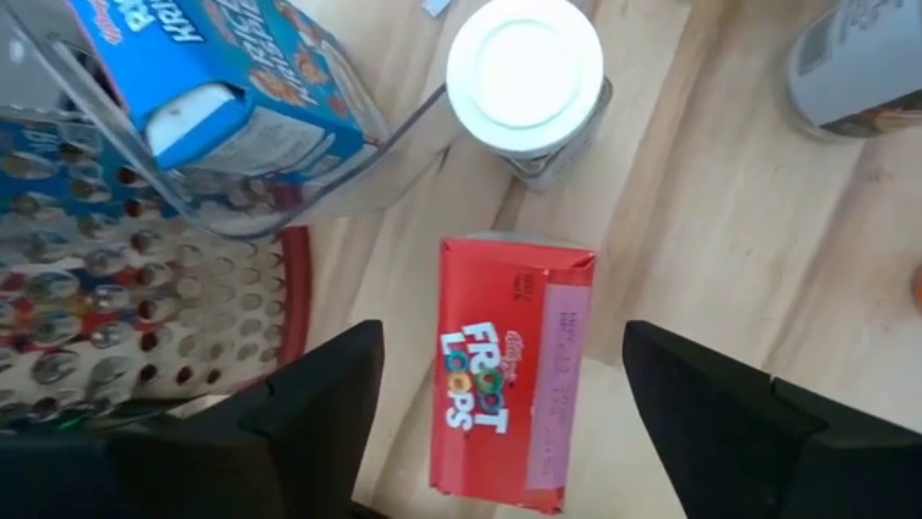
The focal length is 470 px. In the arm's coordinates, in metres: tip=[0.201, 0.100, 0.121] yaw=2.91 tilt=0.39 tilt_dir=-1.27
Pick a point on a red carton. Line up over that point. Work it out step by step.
Red carton: at (516, 286)
Going straight down, the gripper lands at: (513, 336)
Error right in the image ≈ 0.001 m
Error up in the image ≈ 0.013 m
Image right, in the arm's axes = (cos(yaw), sin(yaw)) = (cos(2.91), sin(2.91)) = (-0.973, 0.230)
Image up, in the arm's axes = (-sin(yaw), cos(yaw)) = (-0.230, -0.973)
Move = error right * image right + error up * image up = 0.001 * (-0.973, 0.230) + 0.013 * (-0.230, -0.973) = (-0.004, -0.012) m
Goal = tip + move = (0.201, 0.100) + (-0.004, -0.012) = (0.197, 0.088) m
Length of the move = sqrt((-0.004)^2 + (-0.012)^2) = 0.013 m
Lined up before the move (within 0.02 m)? 0.013 < 0.02, so yes
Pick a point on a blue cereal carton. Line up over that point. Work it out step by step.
Blue cereal carton: at (248, 103)
Going straight down, the gripper lands at: (513, 336)
Error right in the image ≈ -0.073 m
Error up in the image ≈ 0.064 m
Image right, in the arm's axes = (cos(yaw), sin(yaw)) = (cos(2.91), sin(2.91)) = (-0.973, 0.230)
Image up, in the arm's axes = (-sin(yaw), cos(yaw)) = (-0.230, -0.973)
Move = error right * image right + error up * image up = -0.073 * (-0.973, 0.230) + 0.064 * (-0.230, -0.973) = (0.056, -0.079) m
Goal = tip + move = (0.201, 0.100) + (0.056, -0.079) = (0.257, 0.021) m
Length of the move = sqrt(0.056^2 + (-0.079)^2) = 0.097 m
Lined up before the move (within 0.02 m)? 0.097 >= 0.02, so no
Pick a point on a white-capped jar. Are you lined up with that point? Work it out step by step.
White-capped jar: at (529, 87)
Going straight down, the gripper lands at: (513, 336)
Error right in the image ≈ 0.003 m
Error up in the image ≈ 0.069 m
Image right, in the arm's axes = (cos(yaw), sin(yaw)) = (cos(2.91), sin(2.91)) = (-0.973, 0.230)
Image up, in the arm's axes = (-sin(yaw), cos(yaw)) = (-0.230, -0.973)
Move = error right * image right + error up * image up = 0.003 * (-0.973, 0.230) + 0.069 * (-0.230, -0.973) = (-0.019, -0.066) m
Goal = tip + move = (0.201, 0.100) + (-0.019, -0.066) = (0.182, 0.034) m
Length of the move = sqrt((-0.019)^2 + (-0.066)^2) = 0.069 m
Lined up (within 0.02 m)? 0.069 >= 0.02, so no
